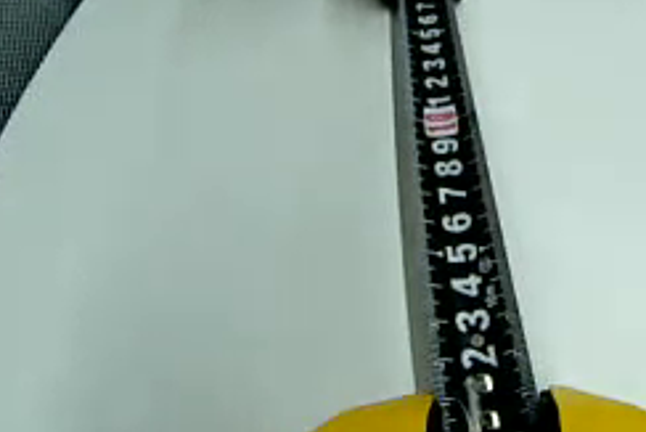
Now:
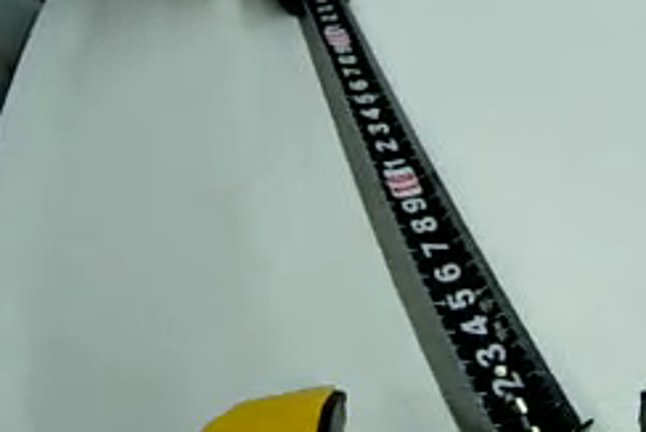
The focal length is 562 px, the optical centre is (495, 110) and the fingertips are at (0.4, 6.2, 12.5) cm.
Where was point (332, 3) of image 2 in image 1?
out of view
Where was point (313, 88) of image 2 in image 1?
[384, 73]
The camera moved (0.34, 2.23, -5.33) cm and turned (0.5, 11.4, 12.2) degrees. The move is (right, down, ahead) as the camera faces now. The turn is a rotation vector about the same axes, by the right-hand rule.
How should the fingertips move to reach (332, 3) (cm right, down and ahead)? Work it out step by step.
In image 1: out of view, so can't triangulate
Depth by eye ≈ 28.6 cm
Right of the camera ≈ -8.7 cm
Down from the camera ≈ -5.7 cm
Offset = (right, down, depth) − fingertips = (-8.7, -5.7, 28.6) − (0.4, 6.2, 12.5) = (-9.1, -11.9, 16.1) cm
Would closing now pinch that exact spot? no
